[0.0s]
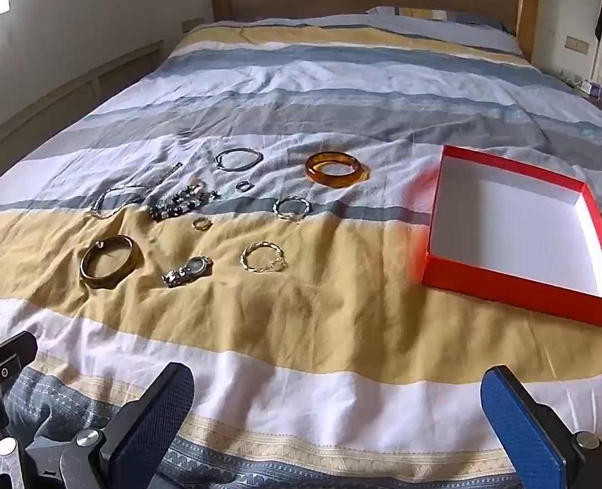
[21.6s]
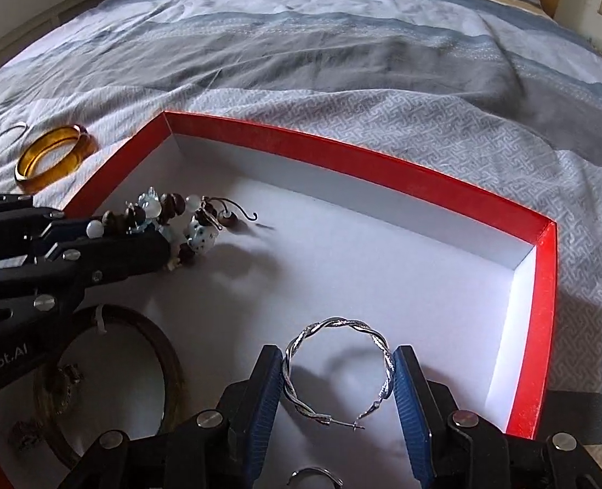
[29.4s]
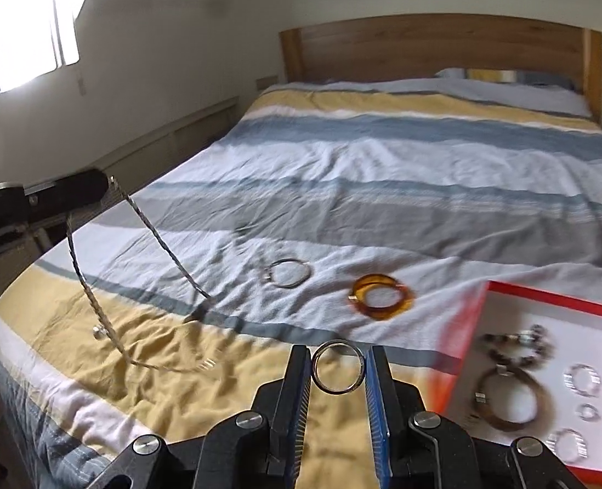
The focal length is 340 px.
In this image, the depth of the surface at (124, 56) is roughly 137.6 cm.
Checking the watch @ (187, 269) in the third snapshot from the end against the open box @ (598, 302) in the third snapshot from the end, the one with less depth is the open box.
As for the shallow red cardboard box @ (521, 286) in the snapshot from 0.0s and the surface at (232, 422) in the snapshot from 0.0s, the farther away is the shallow red cardboard box @ (521, 286) in the snapshot from 0.0s.
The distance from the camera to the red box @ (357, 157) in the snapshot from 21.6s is 13.6 cm.
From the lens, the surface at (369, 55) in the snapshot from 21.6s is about 27.3 cm away.
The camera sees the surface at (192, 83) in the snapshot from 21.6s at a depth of 25.7 cm.
